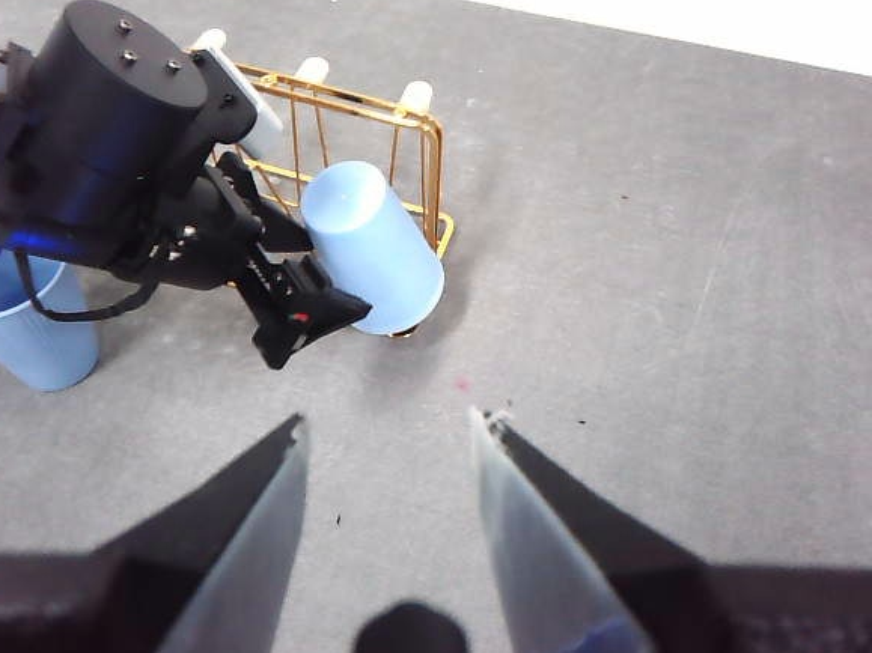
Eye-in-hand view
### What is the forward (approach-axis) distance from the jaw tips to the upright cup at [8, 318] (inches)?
10.0

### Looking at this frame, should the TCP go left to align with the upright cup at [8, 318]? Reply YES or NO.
YES.

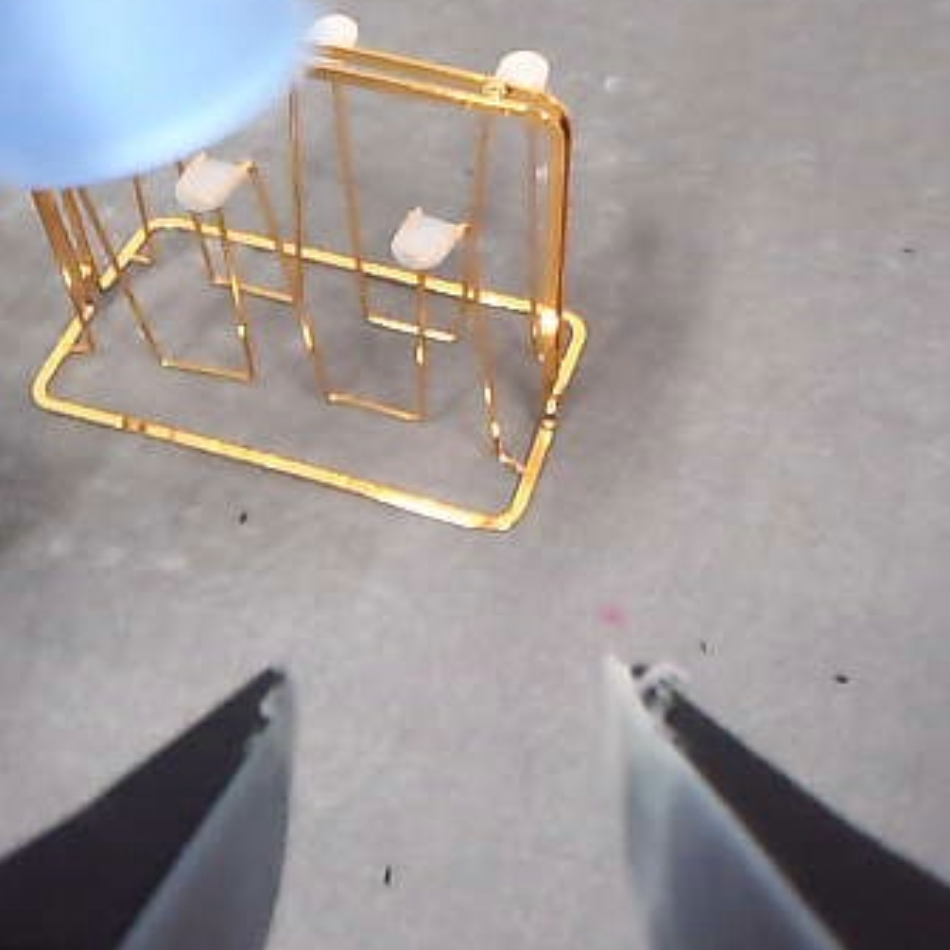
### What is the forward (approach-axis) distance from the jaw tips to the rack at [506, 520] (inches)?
14.4

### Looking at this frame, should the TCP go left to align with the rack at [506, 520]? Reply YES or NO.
NO.

